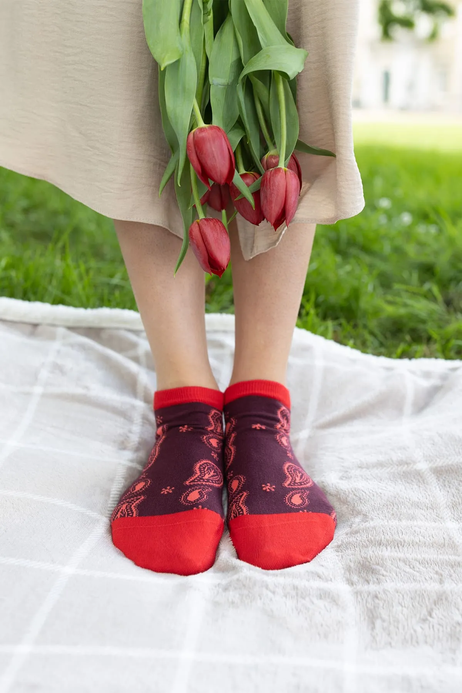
[INFO] the ankle sock @ column 269, row 481 grasp width (metres): 0.073
[INFO] the ankle sock @ column 269, row 481–the red sock cuff @ column 188, row 397 distance (metres): 0.129
